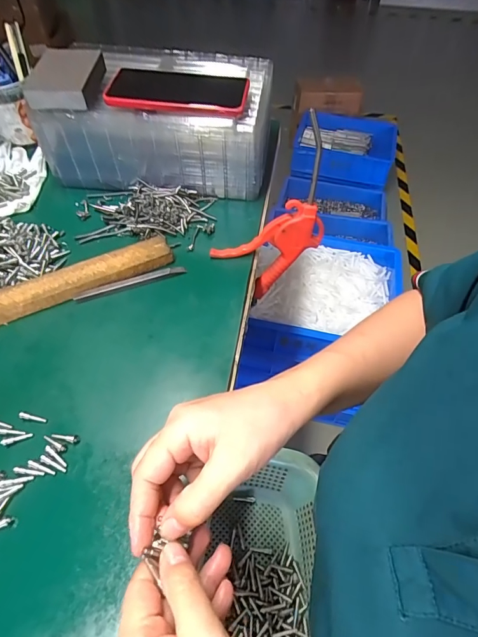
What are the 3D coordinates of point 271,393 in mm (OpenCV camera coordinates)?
(22, 50, 261)

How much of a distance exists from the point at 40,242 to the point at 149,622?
397mm

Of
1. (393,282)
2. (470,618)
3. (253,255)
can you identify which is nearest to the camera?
(470,618)

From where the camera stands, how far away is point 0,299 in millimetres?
399

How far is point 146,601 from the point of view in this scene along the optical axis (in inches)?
8.20

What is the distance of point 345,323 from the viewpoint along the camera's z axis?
820 mm

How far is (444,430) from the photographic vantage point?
187 mm

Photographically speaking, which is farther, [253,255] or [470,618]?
[253,255]

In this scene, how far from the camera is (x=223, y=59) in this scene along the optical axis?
1.659 ft

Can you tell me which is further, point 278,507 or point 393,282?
point 393,282

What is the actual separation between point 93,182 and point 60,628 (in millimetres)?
465

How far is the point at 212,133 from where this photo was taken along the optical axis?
1.448 feet

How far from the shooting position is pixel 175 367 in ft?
1.242

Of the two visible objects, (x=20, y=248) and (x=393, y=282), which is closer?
(x=20, y=248)

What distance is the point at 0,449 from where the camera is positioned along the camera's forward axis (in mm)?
327

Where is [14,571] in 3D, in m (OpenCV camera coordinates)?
(-0.159, 0.179, 0.279)

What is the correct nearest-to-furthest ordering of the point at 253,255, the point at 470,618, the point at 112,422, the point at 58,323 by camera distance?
the point at 470,618, the point at 112,422, the point at 58,323, the point at 253,255

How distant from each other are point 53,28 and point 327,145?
1.205m

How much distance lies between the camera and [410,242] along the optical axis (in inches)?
61.14

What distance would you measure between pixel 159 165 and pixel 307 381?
0.346 m

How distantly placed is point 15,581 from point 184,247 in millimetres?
341

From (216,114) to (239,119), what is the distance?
2.8 cm

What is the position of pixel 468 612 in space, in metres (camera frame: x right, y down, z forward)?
(0.088, 0.112, 0.150)
